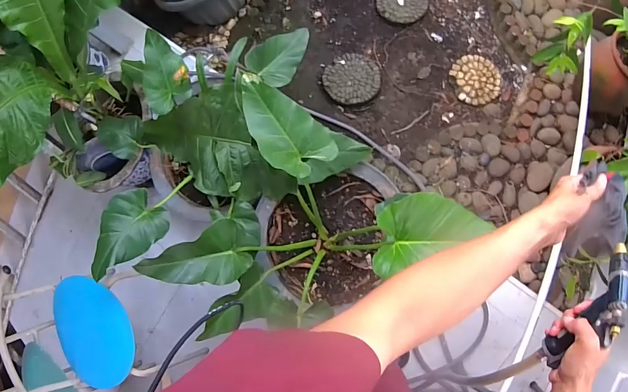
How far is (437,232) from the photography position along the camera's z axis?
0.67 m

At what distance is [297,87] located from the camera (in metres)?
1.77

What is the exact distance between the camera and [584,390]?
1.011 ft

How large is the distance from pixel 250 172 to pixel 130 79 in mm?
518

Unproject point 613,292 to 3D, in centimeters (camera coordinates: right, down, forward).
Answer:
(33.5, 11.4, 32.5)

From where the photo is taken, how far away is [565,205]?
0.39 m

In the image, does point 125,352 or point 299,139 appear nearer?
point 299,139

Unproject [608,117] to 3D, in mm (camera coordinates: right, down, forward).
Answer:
(1236, -324, 1234)

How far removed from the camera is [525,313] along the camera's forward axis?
1.16m

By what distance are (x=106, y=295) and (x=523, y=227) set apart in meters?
1.04

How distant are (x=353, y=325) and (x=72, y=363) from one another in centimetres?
120.7

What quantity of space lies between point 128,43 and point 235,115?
39.46 inches

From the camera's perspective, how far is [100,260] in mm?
856

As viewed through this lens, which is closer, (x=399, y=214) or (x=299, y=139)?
(x=399, y=214)

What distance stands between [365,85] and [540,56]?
2.534 feet

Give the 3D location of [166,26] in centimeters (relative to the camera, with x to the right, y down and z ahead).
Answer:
(-74.8, -83.3, 167.7)

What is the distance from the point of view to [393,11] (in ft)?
5.26

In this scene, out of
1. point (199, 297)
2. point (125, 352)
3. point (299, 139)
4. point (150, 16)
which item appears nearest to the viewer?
point (299, 139)

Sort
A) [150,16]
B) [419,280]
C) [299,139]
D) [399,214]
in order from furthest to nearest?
[150,16]
[299,139]
[399,214]
[419,280]

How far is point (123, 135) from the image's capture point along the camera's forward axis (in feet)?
3.34

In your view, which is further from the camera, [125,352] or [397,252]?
[125,352]

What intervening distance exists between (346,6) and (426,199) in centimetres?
140.1

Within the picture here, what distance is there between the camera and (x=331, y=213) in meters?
1.05
